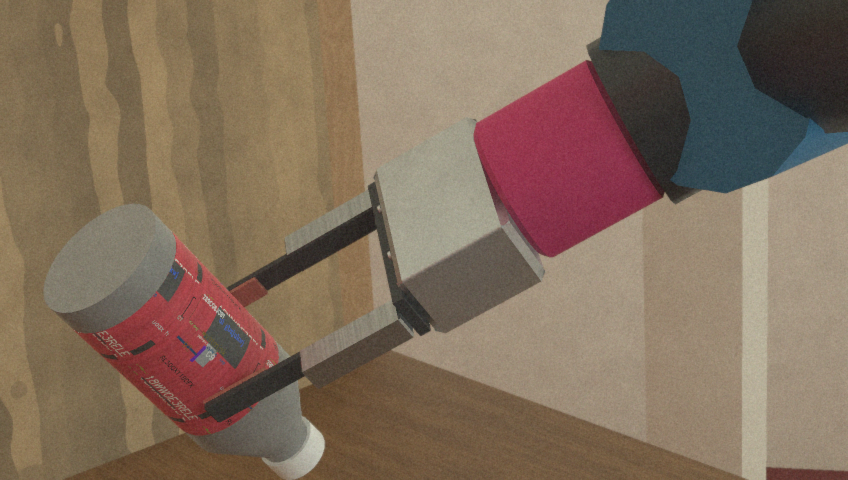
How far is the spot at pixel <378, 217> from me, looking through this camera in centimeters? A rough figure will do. Around 68cm
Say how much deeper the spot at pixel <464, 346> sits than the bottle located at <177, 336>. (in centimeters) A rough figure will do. Around 257cm
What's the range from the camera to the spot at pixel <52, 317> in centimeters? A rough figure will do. Around 122cm
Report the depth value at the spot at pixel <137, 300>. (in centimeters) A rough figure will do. Around 64cm
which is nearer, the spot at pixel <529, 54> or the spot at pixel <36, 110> The spot at pixel <36, 110>
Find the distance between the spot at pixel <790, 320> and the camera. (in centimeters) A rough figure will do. Around 303cm
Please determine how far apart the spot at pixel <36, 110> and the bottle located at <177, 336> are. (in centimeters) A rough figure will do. Around 58cm
